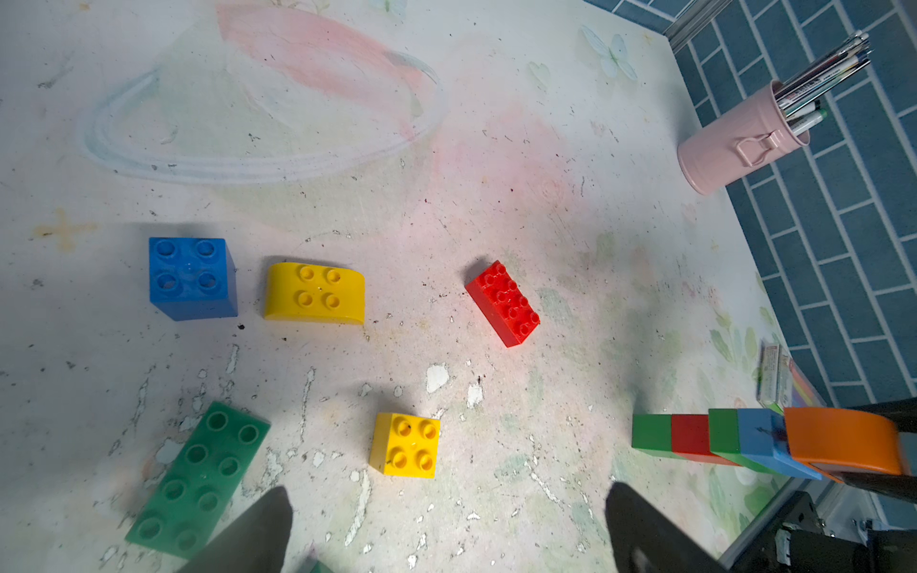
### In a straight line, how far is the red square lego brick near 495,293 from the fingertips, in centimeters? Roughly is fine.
18 centimeters

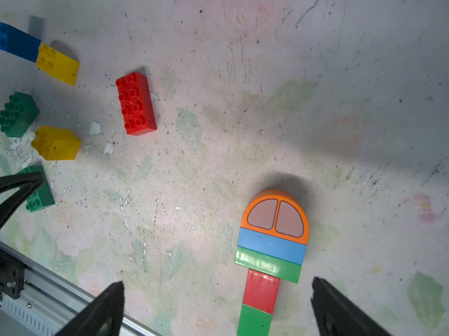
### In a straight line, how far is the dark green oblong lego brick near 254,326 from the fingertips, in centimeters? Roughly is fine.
15 centimeters

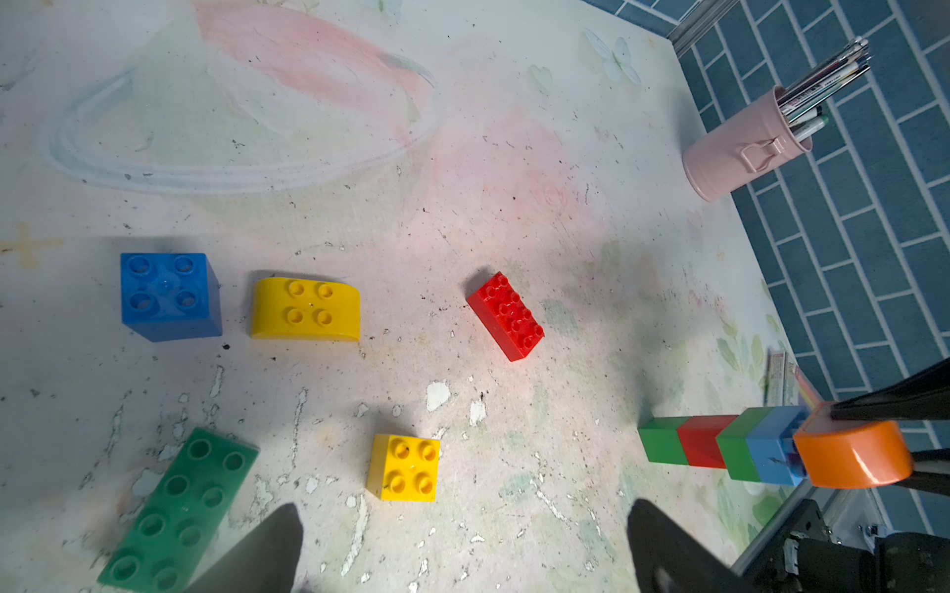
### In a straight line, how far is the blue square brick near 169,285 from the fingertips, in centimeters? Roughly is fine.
17 centimeters

